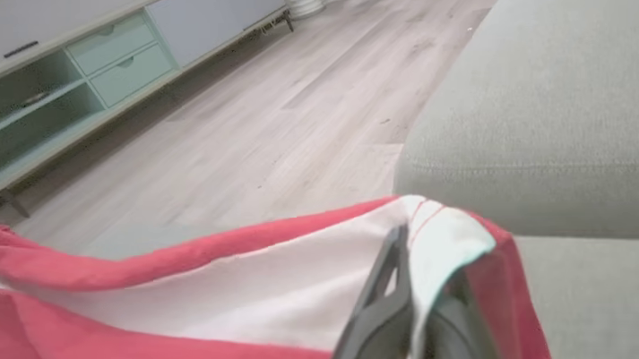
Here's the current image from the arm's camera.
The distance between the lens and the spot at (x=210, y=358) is 0.16 m.
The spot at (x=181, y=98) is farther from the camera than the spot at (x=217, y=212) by 1.31 m.
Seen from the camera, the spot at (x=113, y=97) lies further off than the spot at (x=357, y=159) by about 0.91 m.
